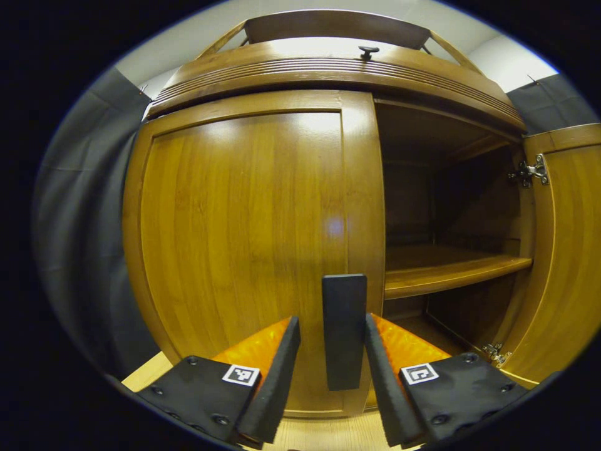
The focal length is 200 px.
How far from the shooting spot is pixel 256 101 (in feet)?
0.533

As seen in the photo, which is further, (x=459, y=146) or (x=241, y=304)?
(x=459, y=146)

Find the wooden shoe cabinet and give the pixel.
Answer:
[336,69]

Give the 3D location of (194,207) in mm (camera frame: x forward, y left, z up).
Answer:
(171, 102, 20)

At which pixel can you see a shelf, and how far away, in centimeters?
(448, 269), 20.7 centimeters

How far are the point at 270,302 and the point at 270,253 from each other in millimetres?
53

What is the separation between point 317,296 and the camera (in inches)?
6.73

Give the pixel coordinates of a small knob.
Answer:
[369, 49]

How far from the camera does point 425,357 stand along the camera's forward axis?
0.213ft

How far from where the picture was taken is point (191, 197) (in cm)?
17.1

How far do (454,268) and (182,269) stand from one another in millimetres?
331

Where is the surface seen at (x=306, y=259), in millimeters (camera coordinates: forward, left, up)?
(171, -5, -33)

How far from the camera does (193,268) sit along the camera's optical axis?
17.3cm

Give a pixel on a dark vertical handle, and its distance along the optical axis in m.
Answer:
(343, 331), 0.126 m

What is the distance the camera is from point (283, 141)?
164 millimetres

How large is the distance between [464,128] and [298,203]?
0.891ft

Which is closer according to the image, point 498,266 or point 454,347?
point 498,266

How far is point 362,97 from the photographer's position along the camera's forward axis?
15.7cm

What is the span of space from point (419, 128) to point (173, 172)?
327mm

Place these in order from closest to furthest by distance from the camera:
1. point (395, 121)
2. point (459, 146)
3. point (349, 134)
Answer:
point (349, 134)
point (395, 121)
point (459, 146)

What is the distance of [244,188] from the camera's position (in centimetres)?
16.9
